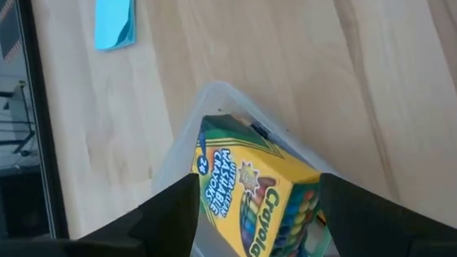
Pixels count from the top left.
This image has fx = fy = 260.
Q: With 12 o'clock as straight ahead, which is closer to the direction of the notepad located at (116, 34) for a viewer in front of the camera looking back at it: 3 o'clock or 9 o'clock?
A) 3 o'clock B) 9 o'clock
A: A
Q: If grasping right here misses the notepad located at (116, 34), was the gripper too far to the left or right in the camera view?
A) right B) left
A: A
